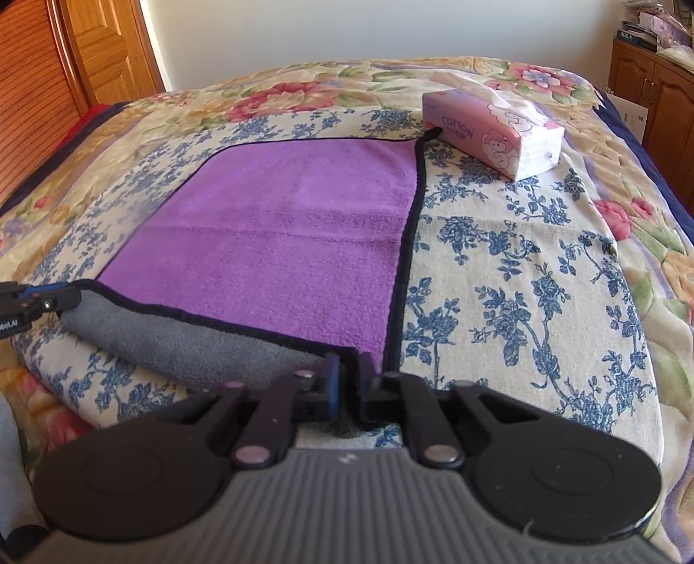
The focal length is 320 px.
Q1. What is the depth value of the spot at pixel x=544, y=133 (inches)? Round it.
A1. roughly 10 in

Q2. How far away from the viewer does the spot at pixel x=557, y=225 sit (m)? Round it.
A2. roughly 0.23 m

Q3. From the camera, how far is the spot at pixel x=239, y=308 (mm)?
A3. roughly 213 mm

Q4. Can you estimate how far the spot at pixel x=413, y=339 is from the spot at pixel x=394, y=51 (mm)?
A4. roughly 1605 mm

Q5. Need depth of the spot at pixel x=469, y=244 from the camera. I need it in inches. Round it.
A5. roughly 9 in

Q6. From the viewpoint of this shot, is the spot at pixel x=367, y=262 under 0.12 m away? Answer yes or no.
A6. no

